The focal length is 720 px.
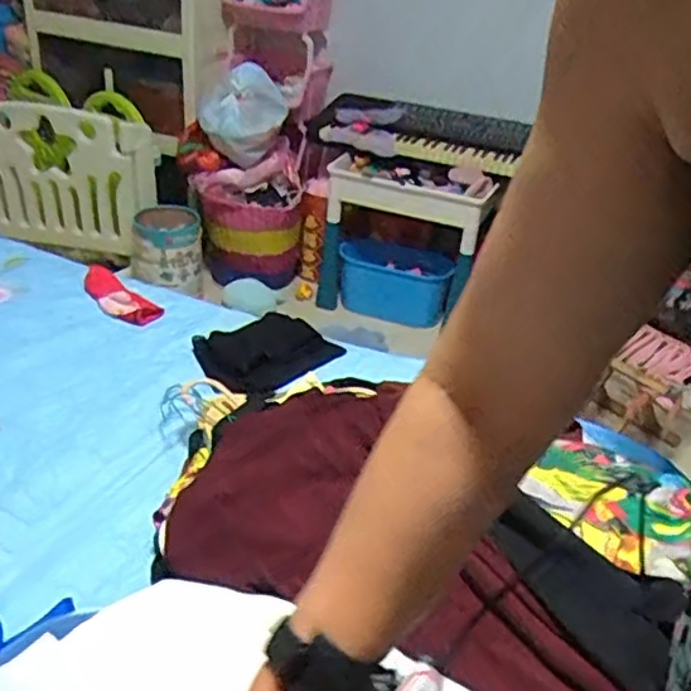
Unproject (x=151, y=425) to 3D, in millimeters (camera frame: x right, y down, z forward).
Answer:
(-288, 119, 1075)

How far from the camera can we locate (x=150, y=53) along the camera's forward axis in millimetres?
2647

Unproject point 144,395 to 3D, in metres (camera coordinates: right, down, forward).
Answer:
(-0.314, 0.078, 1.127)

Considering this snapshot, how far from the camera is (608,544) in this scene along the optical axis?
859 millimetres

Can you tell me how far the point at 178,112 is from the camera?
271.5cm

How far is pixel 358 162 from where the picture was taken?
7.791ft

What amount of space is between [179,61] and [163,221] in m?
0.67

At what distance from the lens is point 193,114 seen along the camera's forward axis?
2.62 metres

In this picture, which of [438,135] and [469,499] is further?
[438,135]

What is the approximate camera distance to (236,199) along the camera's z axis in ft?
7.89

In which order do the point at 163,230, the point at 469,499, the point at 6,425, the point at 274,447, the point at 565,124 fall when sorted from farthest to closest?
the point at 163,230, the point at 6,425, the point at 274,447, the point at 469,499, the point at 565,124

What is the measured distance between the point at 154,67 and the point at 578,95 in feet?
8.66

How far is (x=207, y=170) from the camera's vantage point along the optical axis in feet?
8.36

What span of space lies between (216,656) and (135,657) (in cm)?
6.9

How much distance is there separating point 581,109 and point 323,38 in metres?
2.62

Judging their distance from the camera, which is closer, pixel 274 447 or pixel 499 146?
pixel 274 447

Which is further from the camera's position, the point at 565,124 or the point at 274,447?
the point at 274,447

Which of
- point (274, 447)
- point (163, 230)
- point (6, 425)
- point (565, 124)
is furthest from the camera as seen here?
point (163, 230)

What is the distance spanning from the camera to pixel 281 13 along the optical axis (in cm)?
255.9

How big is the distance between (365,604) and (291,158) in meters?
2.44

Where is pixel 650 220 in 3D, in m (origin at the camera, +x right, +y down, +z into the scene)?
(0.131, -0.054, 0.311)

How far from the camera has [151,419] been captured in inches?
42.67

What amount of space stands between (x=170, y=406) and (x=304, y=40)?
196.0 cm
